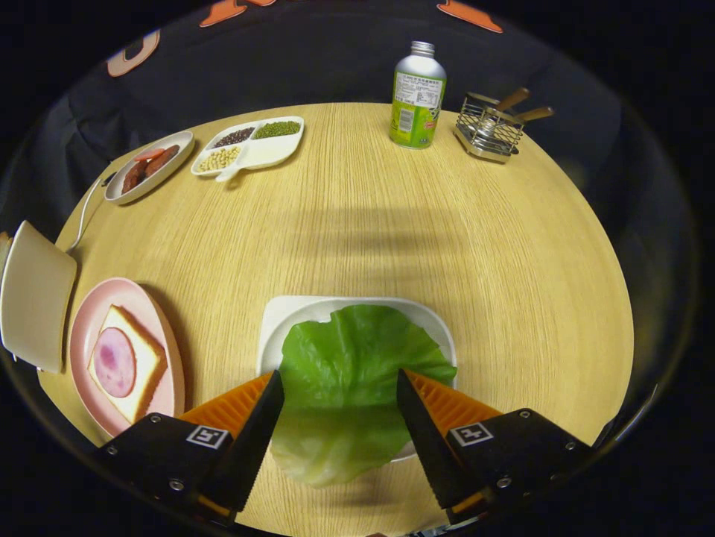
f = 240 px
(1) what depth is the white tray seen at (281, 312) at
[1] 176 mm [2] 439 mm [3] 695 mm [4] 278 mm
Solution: 1
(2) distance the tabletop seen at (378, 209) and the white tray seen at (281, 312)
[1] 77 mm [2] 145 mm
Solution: 2
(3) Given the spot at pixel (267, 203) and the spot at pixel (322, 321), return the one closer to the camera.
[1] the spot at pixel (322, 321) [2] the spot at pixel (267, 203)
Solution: 1
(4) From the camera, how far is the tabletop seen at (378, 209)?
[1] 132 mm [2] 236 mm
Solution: 2
